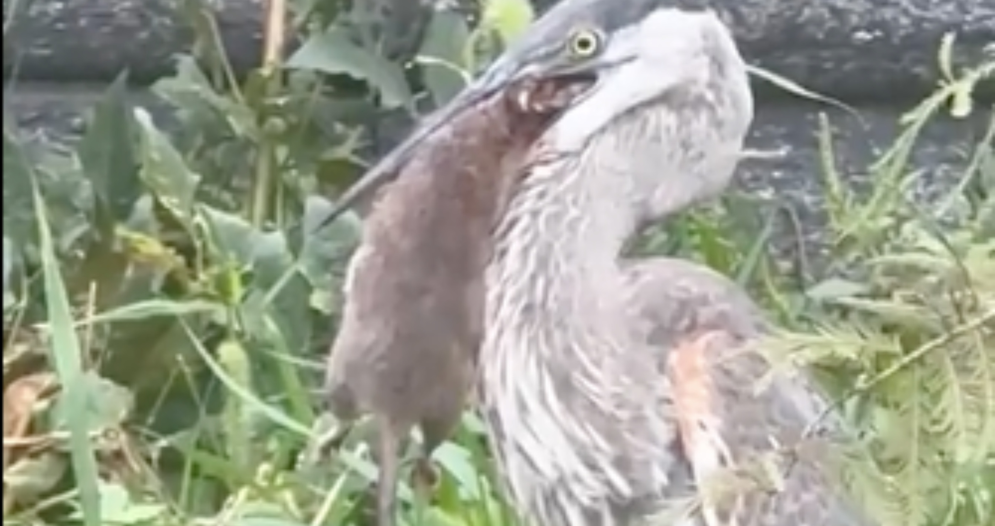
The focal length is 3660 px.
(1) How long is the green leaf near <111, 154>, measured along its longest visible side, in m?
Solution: End to end, the green leaf near <111, 154> spans about 0.07 m.
